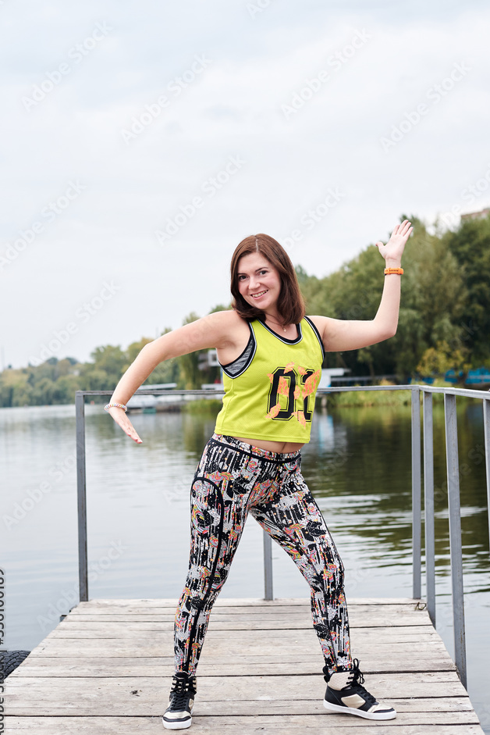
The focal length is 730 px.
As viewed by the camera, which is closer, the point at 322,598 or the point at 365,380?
the point at 322,598

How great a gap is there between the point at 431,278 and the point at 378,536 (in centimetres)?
3483

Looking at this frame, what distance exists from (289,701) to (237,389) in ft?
3.61

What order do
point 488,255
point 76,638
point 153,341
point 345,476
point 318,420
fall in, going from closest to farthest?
point 153,341 < point 76,638 < point 345,476 < point 318,420 < point 488,255

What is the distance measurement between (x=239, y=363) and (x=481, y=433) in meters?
20.8

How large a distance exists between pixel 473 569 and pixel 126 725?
621 centimetres

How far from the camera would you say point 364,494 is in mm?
12929

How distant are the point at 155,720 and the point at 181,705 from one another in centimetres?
12

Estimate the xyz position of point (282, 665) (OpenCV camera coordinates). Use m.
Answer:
(0.14, 1.12, 2.78)

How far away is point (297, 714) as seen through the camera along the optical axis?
2339 mm

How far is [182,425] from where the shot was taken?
36607mm

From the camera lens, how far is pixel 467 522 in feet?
33.0

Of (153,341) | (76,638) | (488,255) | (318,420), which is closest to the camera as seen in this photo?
(153,341)

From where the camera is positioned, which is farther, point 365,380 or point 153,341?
point 365,380

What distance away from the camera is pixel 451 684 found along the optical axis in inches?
100.0

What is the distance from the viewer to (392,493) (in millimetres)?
12939

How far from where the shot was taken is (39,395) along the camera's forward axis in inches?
2372

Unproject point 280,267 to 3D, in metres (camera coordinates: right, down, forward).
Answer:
(0.11, -0.30, 2.18)

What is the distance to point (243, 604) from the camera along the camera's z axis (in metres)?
3.58

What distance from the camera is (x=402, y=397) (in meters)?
39.2

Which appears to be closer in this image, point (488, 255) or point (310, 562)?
point (310, 562)

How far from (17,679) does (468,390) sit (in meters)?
1.90

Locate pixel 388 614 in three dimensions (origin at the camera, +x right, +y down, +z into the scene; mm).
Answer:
(659, 1129, 3371)
